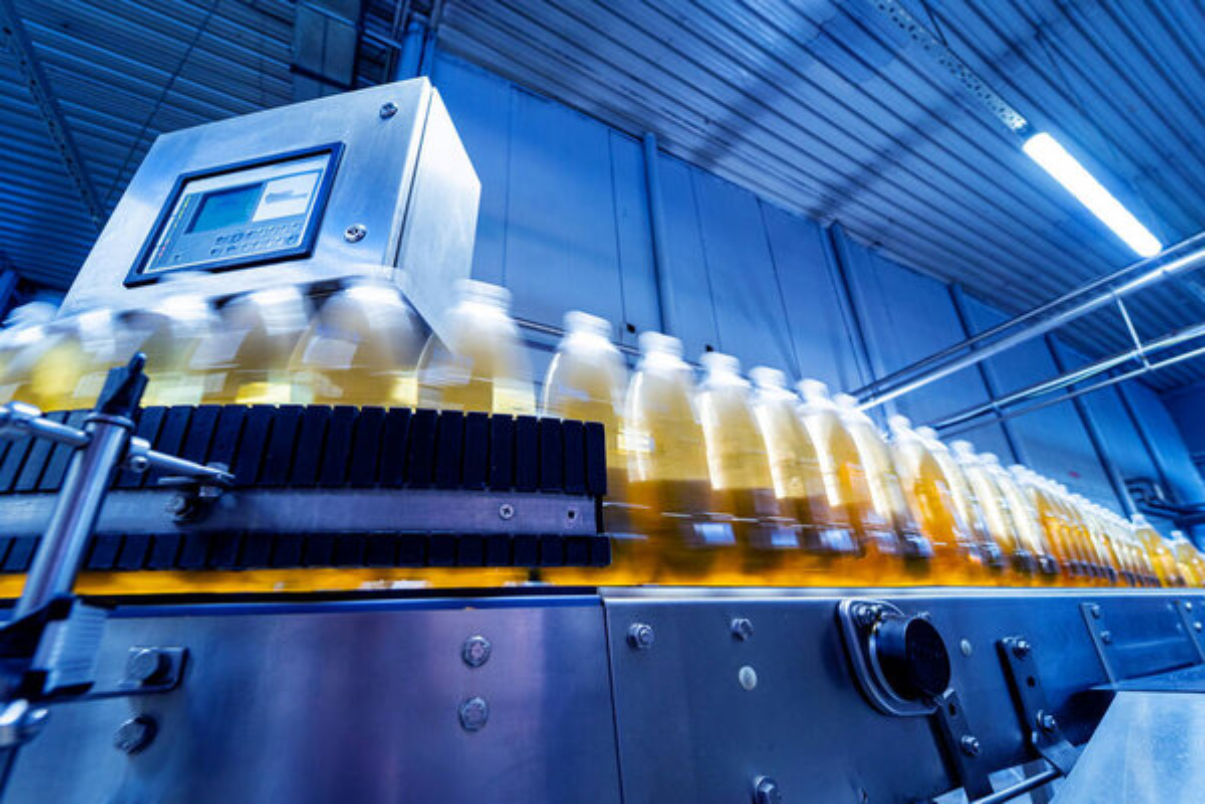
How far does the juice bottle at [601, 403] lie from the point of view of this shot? The juice bottle at [601, 403] sits about 695 mm away.
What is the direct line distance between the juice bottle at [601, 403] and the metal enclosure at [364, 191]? They're about 329 mm apart.
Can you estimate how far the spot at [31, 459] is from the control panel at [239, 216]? approx 267 mm
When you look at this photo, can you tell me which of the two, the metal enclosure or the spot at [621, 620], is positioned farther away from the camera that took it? The metal enclosure is the more distant one.
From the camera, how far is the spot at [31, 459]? Depth: 400 mm.
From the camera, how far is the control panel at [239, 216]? 554 mm, roughly.
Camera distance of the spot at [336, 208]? That's 538 mm.
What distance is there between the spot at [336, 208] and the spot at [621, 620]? 437 mm
